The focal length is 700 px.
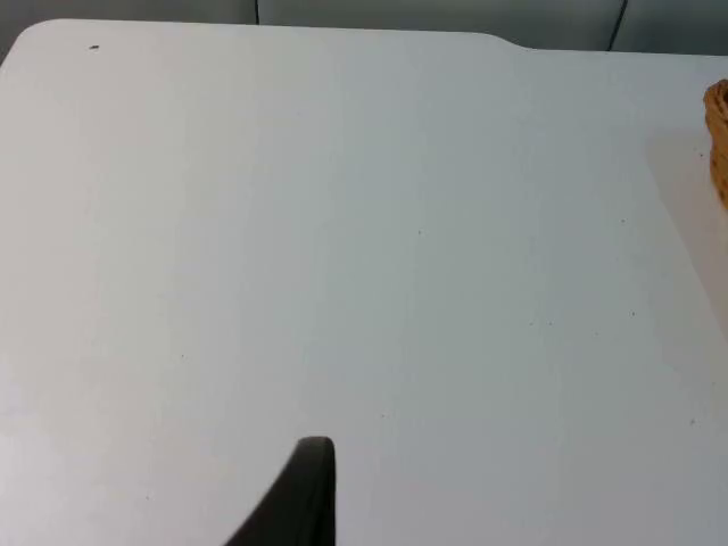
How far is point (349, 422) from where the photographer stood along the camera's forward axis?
0.430 meters

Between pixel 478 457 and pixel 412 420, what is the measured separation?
1.80 inches

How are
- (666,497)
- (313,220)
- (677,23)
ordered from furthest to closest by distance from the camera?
(677,23)
(313,220)
(666,497)

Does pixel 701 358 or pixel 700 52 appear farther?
pixel 700 52

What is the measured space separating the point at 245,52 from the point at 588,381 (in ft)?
1.446

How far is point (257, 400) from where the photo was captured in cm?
43.0

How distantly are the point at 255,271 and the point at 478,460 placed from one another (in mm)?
202

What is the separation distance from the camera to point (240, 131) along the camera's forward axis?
0.595 meters

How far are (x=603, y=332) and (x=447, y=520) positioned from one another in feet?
0.597

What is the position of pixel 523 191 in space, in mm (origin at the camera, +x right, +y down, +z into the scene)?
(129, -78, 579)

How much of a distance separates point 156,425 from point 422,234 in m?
0.243

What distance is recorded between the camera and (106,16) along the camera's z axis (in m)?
0.756

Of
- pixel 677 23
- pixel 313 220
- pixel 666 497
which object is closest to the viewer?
pixel 666 497

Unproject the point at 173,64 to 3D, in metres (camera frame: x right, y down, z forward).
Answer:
(-0.180, -0.205, 0.650)

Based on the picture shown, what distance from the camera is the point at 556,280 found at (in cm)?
51.8

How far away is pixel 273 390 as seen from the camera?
436 millimetres

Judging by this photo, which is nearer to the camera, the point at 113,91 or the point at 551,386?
the point at 551,386

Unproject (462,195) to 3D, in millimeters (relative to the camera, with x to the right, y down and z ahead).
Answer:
(77, -74, 571)

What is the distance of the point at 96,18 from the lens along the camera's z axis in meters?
0.756

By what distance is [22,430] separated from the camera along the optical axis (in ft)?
1.334

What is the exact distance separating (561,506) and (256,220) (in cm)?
29.2

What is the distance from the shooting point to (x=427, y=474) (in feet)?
1.350

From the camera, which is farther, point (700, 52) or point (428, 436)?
point (700, 52)
